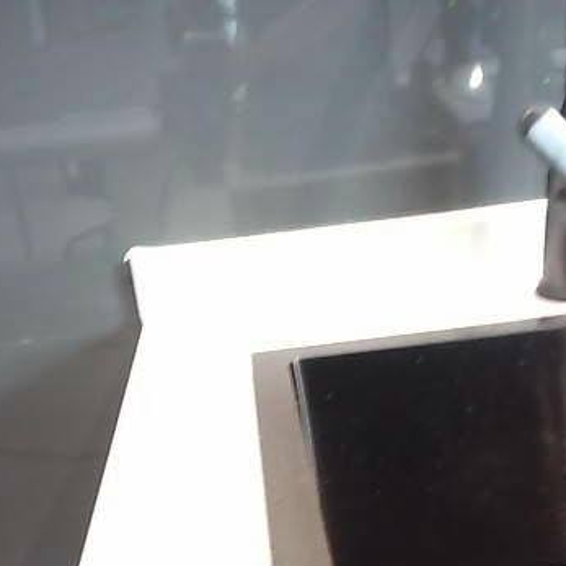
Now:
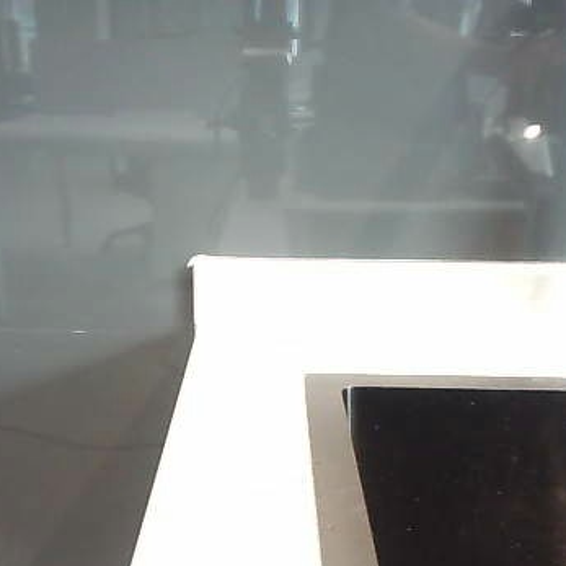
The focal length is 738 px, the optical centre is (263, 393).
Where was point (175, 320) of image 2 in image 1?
[120, 316]
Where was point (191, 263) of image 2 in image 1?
[127, 257]
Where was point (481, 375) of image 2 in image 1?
[429, 330]
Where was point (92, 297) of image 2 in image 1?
[33, 306]
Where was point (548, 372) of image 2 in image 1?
[495, 317]
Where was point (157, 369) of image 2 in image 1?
[111, 369]
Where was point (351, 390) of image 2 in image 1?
[297, 363]
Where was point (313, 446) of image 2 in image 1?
[261, 423]
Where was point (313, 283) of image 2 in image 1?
[254, 261]
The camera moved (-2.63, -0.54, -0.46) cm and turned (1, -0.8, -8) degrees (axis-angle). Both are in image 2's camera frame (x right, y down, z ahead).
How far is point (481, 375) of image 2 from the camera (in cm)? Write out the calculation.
Match in image 1: (429, 330)
Lens distortion: small
Without the rotation = (429, 330) rotated by (-1, 0.8, 8) degrees = (446, 367)
Parallax in x = 446 - 481 = -35 px
Pixels from centre = 446 - 263 = 183 px
Depth = (focal length * move right - pixels from centre * move ahead) / parallax = (738 * (-2.63) - 183 * (-0.46)) / (-35) = (-1940.94 - (-84.18)) / (-35) = -1856.76 / (-35) = 53.1 cm
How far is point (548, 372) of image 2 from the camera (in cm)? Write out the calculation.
Match in image 1: (495, 317)
Lens distortion: small
Without the rotation = (495, 317) rotated by (-1, 0.8, 8) degrees = (514, 363)
Parallax in x = 514 - 548 = -34 px
Pixels from centre = 514 - 263 = 251 px
Depth = (focal length * move right - pixels from centre * move ahead) / parallax = (738 * (-2.63) - 251 * (-0.46)) / (-34) = (-1940.94 - (-115.46)) / (-34) = -1825.48 / (-34) = 53.7 cm
